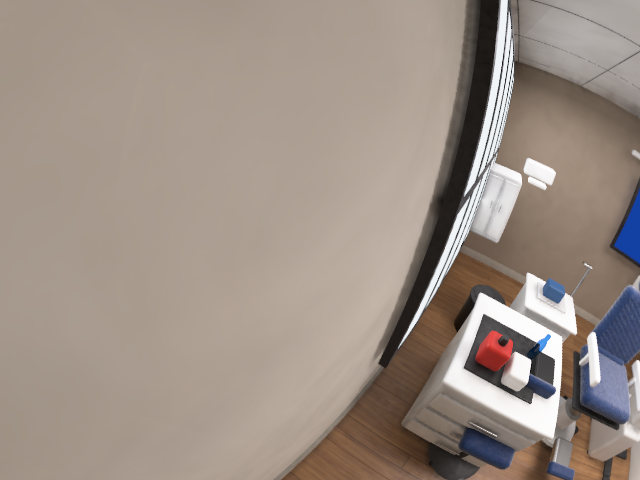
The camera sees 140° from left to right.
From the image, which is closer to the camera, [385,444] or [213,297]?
[213,297]

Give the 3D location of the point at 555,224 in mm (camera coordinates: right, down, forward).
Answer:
(3250, -214, 2565)

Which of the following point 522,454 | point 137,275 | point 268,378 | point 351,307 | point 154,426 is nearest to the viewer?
point 137,275

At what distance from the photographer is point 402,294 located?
1091mm

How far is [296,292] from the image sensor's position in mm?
367

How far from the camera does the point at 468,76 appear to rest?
0.65m

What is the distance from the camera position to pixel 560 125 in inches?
81.16

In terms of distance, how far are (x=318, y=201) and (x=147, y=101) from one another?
0.22 metres

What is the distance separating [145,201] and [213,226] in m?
0.07

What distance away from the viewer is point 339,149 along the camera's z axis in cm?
30.2

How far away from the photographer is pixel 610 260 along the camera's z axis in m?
2.02

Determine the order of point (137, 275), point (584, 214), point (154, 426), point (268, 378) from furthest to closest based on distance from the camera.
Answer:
point (584, 214) → point (268, 378) → point (154, 426) → point (137, 275)

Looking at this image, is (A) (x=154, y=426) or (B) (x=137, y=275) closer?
(B) (x=137, y=275)

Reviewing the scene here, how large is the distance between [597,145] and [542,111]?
889mm

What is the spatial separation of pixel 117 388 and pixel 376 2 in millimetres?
520

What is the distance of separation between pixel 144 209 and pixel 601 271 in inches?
183.43

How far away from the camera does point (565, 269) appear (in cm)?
260.4

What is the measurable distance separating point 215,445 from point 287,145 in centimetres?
55.1

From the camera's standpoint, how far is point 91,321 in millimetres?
142

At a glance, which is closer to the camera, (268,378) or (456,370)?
(268,378)

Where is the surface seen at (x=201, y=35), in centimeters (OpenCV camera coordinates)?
(-8.0, -13.8, 12.5)

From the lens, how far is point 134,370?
0.620 feet

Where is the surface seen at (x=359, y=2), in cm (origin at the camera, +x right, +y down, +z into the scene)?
(4.4, -26.7, 20.5)
